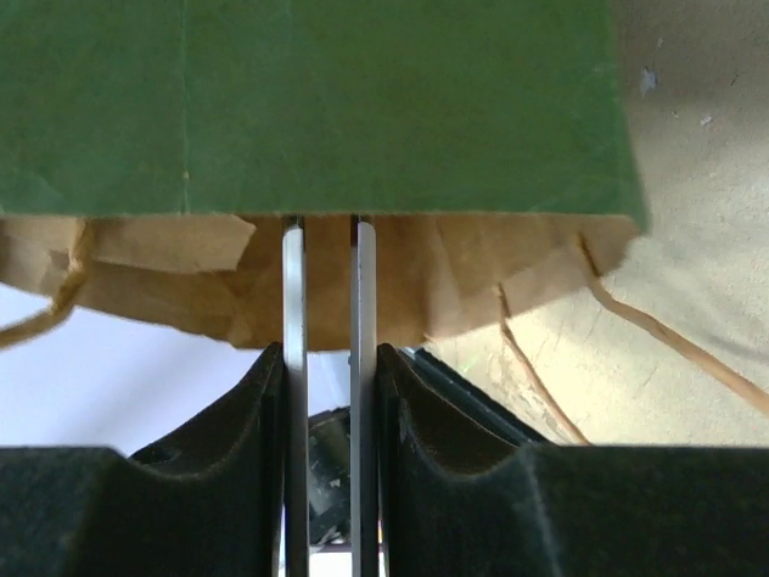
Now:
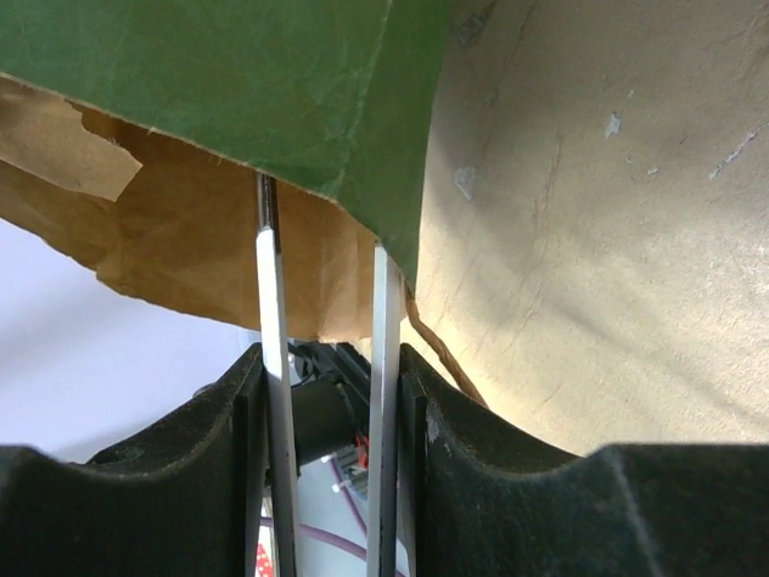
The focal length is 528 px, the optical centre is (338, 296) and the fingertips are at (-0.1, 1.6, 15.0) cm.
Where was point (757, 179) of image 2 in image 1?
out of view
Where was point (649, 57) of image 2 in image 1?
[670, 0]
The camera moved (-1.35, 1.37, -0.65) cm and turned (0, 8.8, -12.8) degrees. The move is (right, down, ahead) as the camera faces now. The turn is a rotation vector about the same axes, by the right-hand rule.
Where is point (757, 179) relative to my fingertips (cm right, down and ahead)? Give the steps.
Same point in image 1: out of view, so can't triangulate
Depth by eye ≈ 15.7 cm
Right of the camera ≈ 12.7 cm
Down from the camera ≈ -3.6 cm
Offset = (right, down, depth) − fingertips = (12.7, -3.6, 15.7) − (-0.1, 1.6, 15.0) = (12.8, -5.2, 0.7) cm
Between the fingers? no
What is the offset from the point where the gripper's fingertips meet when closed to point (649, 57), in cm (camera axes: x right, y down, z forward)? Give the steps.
Same point in image 1: (670, 0)
Lens distortion: small
With the camera's turn undone = (670, 0) rotated by (0, -8.8, 12.8) degrees = (617, 91)
Shift in y = 91 − 57 = 34 px
Pixels from centre = 91 − 296 = -205 px
Depth = (focal length × move down − pixels from centre × move ahead) / shift = (528 × 1.37 − (-205) × (-0.65)) / 34 = (723.36 − 133.25) / 34 = 590.11 / 34 = 17.4 cm
Right of the camera ≈ 10.4 cm
Down from the camera ≈ -8.0 cm
Offset = (right, down, depth) − fingertips = (10.4, -8.0, 17.4) − (-0.1, 1.6, 15.0) = (10.5, -9.6, 2.4) cm
Between the fingers? no
